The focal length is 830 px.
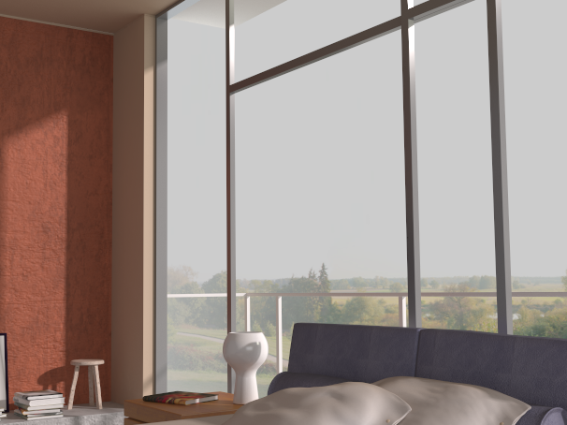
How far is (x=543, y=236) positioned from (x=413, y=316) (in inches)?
771

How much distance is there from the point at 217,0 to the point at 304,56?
151 cm

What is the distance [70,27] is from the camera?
643 centimetres

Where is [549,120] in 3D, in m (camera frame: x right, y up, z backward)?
(7.24, 2.51, -22.56)

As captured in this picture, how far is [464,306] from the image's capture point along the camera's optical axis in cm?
2232

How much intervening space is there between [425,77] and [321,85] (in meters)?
2.88

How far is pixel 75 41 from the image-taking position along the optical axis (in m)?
6.44

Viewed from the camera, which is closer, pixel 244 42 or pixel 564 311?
pixel 564 311

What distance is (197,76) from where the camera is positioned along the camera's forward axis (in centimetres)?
2358

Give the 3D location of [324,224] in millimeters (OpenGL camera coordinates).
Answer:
(1124, -323, -22876)

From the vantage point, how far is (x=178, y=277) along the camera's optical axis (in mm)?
23104

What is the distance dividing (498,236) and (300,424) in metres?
1.28

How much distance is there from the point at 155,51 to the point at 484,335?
400cm

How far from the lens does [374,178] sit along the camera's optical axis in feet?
75.0

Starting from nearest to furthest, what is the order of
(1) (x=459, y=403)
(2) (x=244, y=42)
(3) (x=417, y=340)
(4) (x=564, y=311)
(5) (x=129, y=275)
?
(1) (x=459, y=403)
(3) (x=417, y=340)
(5) (x=129, y=275)
(4) (x=564, y=311)
(2) (x=244, y=42)

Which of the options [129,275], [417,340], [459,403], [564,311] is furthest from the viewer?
[564,311]

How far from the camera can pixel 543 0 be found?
900 inches

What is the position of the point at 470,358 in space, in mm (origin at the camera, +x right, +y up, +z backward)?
(660, -514, -2930)

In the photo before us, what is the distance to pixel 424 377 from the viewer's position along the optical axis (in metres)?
3.09

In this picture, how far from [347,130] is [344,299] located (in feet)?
15.3

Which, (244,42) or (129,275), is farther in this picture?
(244,42)

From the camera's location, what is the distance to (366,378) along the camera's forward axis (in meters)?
3.36

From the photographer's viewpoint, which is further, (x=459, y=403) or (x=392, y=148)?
(x=392, y=148)
